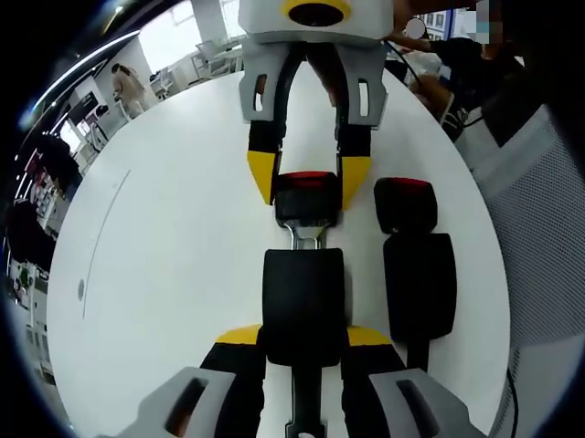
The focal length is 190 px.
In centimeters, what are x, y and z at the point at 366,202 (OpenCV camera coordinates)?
(6.1, -2.7, 16.9)

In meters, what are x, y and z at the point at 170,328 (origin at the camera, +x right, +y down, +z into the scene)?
(-0.120, 0.090, 0.133)

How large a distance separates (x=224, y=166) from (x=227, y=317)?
0.544 feet

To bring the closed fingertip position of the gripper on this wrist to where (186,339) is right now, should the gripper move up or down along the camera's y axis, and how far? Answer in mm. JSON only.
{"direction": "down", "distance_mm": 37}

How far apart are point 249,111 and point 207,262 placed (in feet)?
0.43

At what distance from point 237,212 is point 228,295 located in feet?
0.26

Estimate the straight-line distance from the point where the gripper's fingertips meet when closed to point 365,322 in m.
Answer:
0.05

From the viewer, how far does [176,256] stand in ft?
0.54

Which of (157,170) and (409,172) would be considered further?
(157,170)

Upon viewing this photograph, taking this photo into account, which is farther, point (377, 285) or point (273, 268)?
point (377, 285)

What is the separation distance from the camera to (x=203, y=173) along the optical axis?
20.8 centimetres

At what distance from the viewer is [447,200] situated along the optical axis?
16.3cm

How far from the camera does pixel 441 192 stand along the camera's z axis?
0.17 m

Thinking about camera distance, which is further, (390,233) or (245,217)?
(245,217)

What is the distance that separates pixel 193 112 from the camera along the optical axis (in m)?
0.30

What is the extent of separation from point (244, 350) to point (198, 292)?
0.317 ft

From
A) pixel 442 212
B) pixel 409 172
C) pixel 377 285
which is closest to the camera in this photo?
pixel 377 285

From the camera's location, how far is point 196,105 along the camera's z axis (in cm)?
32.4

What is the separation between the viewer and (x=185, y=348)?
0.12m

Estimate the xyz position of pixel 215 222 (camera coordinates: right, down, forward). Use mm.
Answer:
(-83, -9, 175)

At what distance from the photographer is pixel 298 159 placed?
0.656 feet

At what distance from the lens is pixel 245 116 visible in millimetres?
117

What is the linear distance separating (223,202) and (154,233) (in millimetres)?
98

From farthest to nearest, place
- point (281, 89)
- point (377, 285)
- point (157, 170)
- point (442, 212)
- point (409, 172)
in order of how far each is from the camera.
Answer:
1. point (157, 170)
2. point (409, 172)
3. point (442, 212)
4. point (377, 285)
5. point (281, 89)

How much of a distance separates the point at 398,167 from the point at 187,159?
0.27 m

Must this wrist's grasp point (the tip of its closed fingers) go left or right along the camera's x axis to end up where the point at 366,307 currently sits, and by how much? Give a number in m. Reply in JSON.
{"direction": "right", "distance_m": 0.046}

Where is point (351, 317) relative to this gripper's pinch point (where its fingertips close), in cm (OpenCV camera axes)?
(3.4, 0.5, 1.4)
